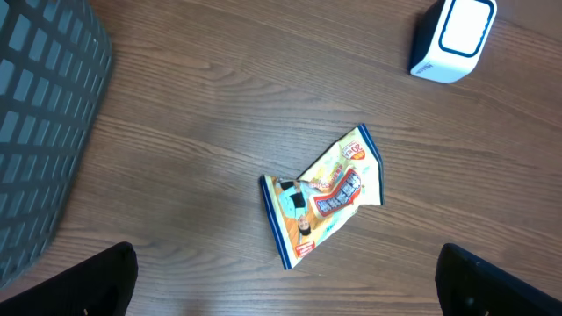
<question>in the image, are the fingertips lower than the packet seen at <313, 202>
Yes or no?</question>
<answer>Yes.</answer>
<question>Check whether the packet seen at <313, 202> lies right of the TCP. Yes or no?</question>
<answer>yes</answer>
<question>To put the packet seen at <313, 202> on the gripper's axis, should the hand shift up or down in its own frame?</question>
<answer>It's down.</answer>
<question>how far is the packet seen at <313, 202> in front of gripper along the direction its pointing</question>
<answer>280 mm along the approach axis.</answer>
